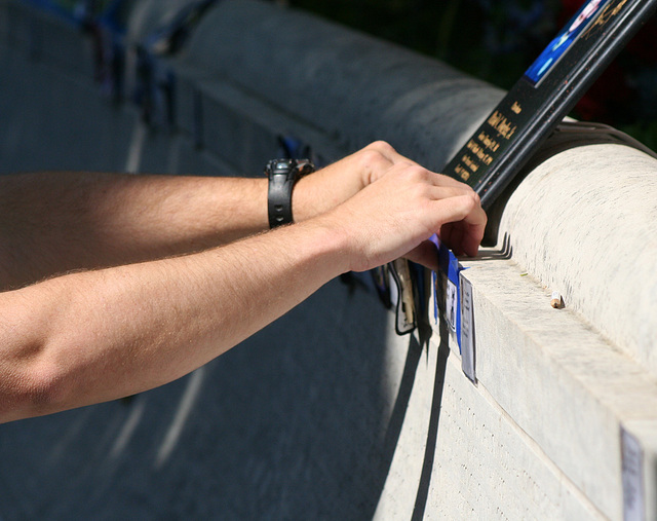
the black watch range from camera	1048 mm
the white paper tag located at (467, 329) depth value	894 mm
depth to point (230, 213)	1067 mm
